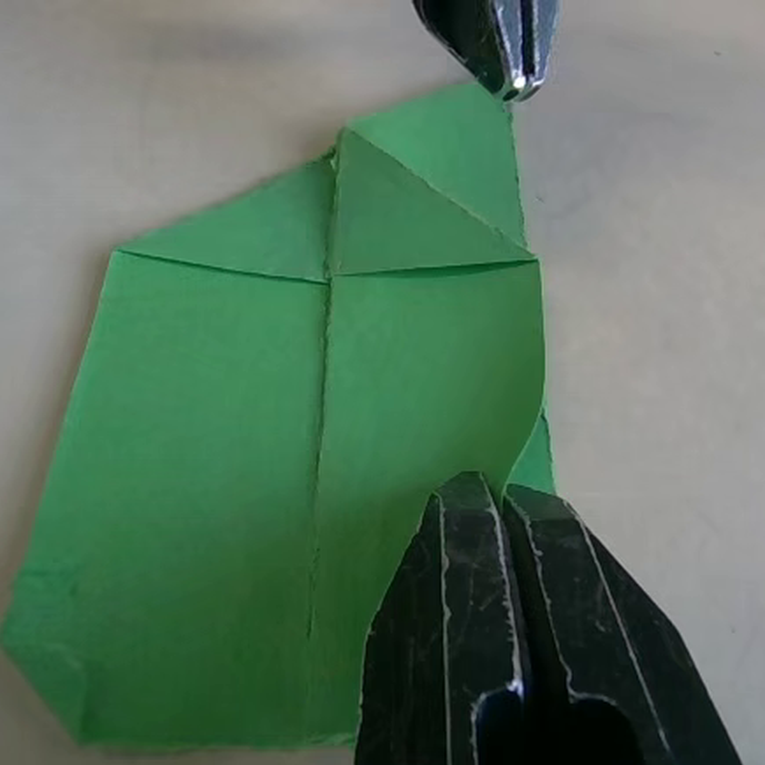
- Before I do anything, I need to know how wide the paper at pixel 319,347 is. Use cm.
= 7.2
